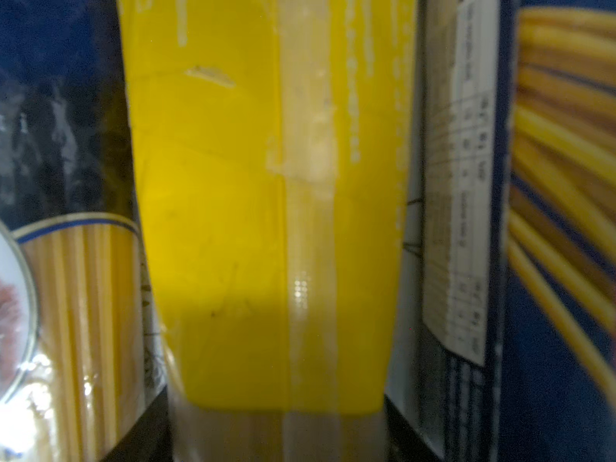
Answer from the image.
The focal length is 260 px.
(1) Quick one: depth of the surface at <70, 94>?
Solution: About 59 mm.
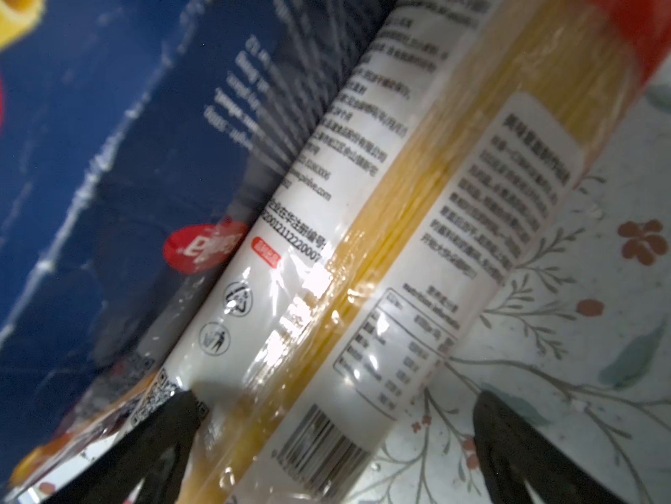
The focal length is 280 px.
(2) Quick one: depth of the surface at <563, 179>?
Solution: About 84 mm.
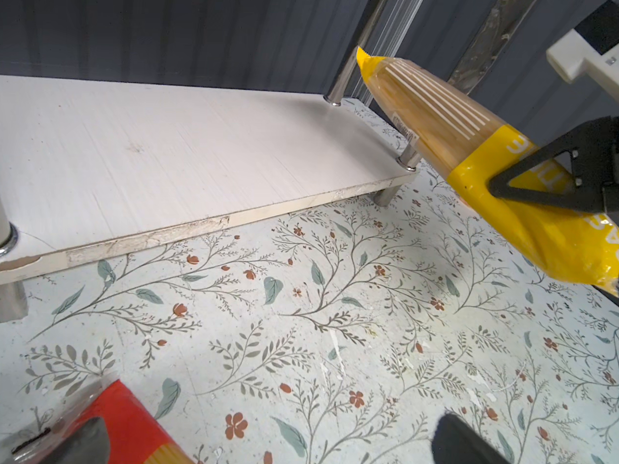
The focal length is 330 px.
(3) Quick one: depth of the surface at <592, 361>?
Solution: About 462 mm.
